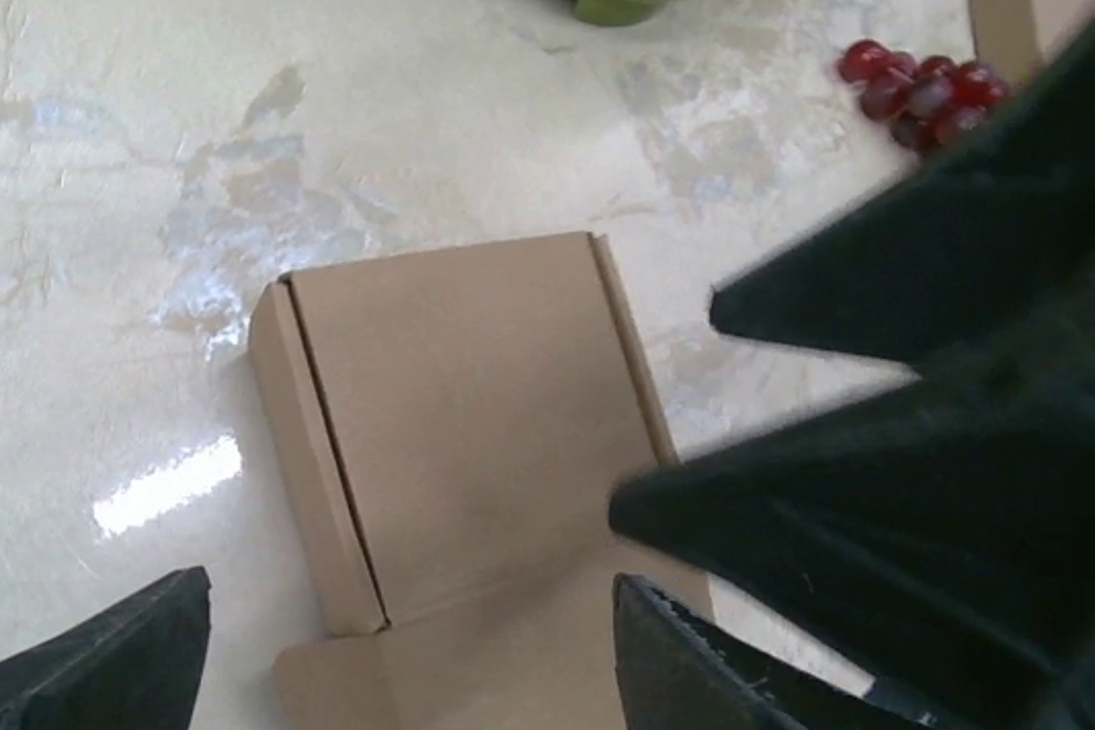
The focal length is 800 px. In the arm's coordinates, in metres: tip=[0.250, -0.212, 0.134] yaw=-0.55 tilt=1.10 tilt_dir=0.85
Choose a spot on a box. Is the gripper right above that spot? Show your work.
Box: pixel (460, 396)
Spot straight below the gripper: (296, 613)
Error right in the picture ≈ 0.036 m
Error up in the picture ≈ 0.061 m
Picture right, in the arm's axes = (cos(yaw), sin(yaw)) = (cos(-0.55), sin(-0.55)) = (0.853, -0.523)
Picture up, in the arm's axes = (-sin(yaw), cos(yaw)) = (0.523, 0.853)
Move = error right * picture right + error up * picture up = 0.036 * (0.853, -0.523) + 0.061 * (0.523, 0.853) = (0.063, 0.033) m
Target = tip + move = (0.250, -0.212) + (0.063, 0.033) = (0.313, -0.179) m
Length of the move = sqrt(0.063^2 + 0.033^2) = 0.071 m
Lined up (within 0.02 m)? 0.071 >= 0.02, so no
